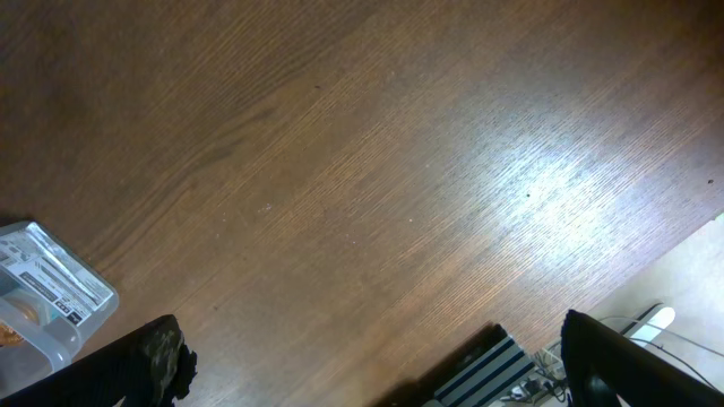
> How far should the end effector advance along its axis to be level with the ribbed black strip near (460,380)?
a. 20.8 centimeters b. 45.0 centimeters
a
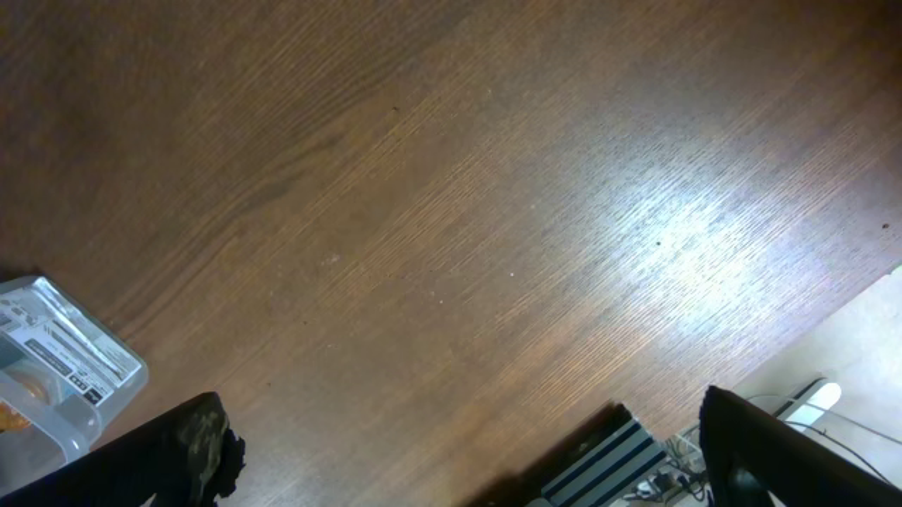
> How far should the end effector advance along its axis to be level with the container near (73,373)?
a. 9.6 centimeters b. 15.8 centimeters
b
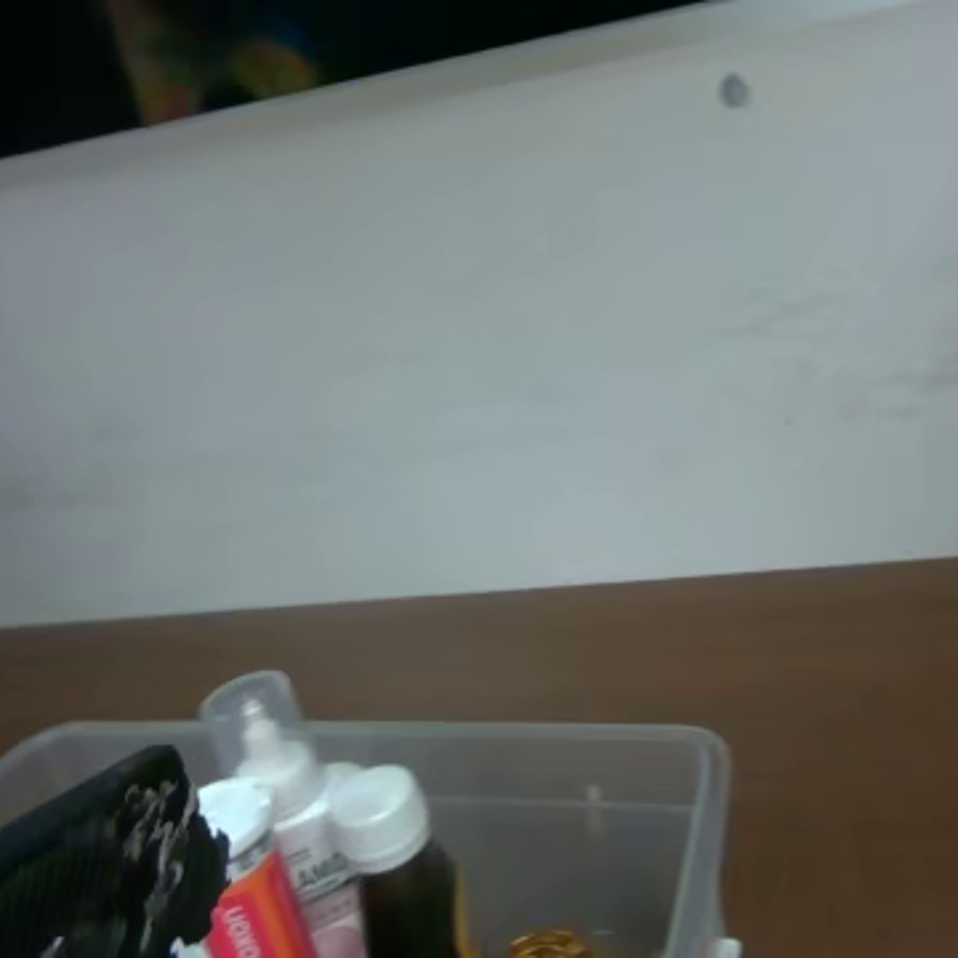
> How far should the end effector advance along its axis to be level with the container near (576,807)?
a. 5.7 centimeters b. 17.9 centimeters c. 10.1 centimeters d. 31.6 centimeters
b
